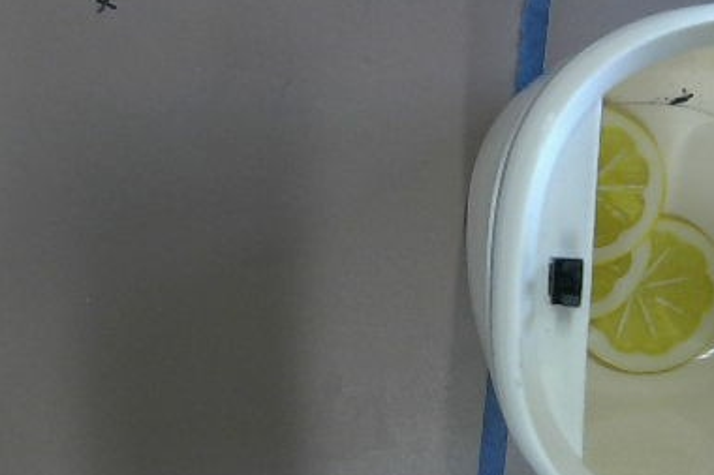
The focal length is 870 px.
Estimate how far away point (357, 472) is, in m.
0.355
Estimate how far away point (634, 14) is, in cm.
33.1
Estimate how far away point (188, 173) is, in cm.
34.8
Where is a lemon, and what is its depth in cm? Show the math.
Pixel: (667, 320)
Edge pixels: (625, 371), (710, 240)
Apparent size = √((710 − 625)² + (371 − 240)²) = 156 px
True size ≈ 6.0 cm
Distance = focal length × true size ÷ apparent size = 870 × 6.0 ÷ 156 = 33.5 cm
